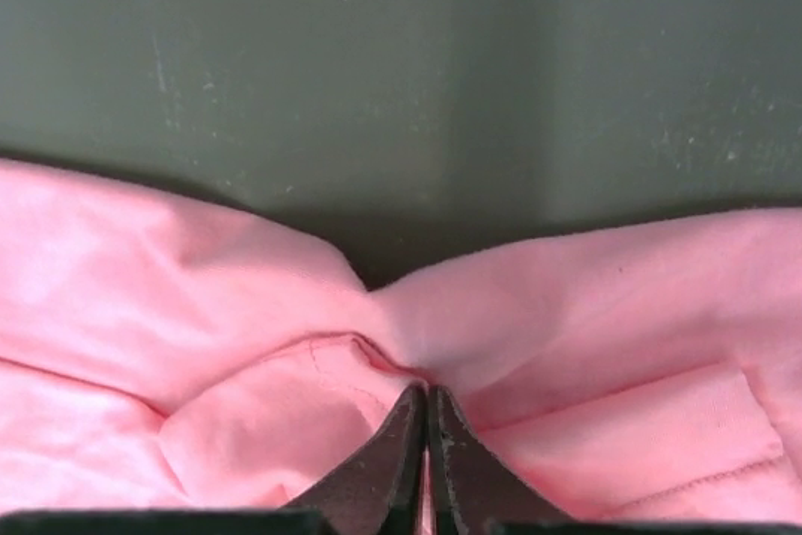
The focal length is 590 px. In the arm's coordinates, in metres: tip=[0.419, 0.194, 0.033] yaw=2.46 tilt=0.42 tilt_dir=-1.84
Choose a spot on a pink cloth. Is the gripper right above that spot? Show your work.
Pink cloth: at (171, 350)
Going straight down, the gripper lands at: (434, 375)
Offset right in the picture ≈ -0.077 m
Offset up in the picture ≈ 0.000 m
Picture right, in the arm's axes = (cos(yaw), sin(yaw)) = (cos(2.46), sin(2.46)) = (-0.777, 0.630)
Picture up, in the arm's axes = (-sin(yaw), cos(yaw)) = (-0.630, -0.777)
Move = offset right × picture right + offset up × picture up = -0.077 × (-0.777, 0.630) + 0.000 × (-0.630, -0.777) = (0.060, -0.049) m
New position = tip + move = (0.419, 0.194) + (0.060, -0.049) = (0.479, 0.145) m
Length of the move = √(0.060² + (-0.049)²) = 0.077 m
Lined up (within 0.02 m)? 0.077 ≥ 0.02, so no
